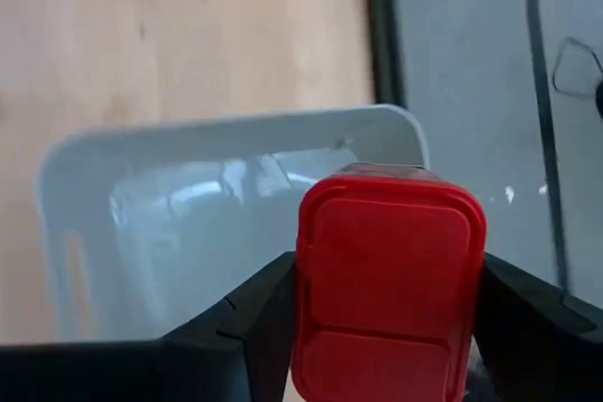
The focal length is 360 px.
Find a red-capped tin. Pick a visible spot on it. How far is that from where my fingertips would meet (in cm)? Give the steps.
Where the fingertips would meet: pixel (377, 262), depth ≈ 10.9 cm
Red-capped tin: pixel (393, 225), depth ≈ 8.8 cm
Ahead = object depth − fingertip depth = 8.8 − 10.9 = -2.1 cm
Right of the fingertips ≈ 0.2 cm
Down from the fingertips ≈ -1.3 cm
Distance = √(ahead² + right² + down²) = √((-2.1)² + 0.2² + (-1.3)²) = 2.5 cm
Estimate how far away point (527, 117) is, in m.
1.481
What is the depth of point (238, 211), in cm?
25.6
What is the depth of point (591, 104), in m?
1.644
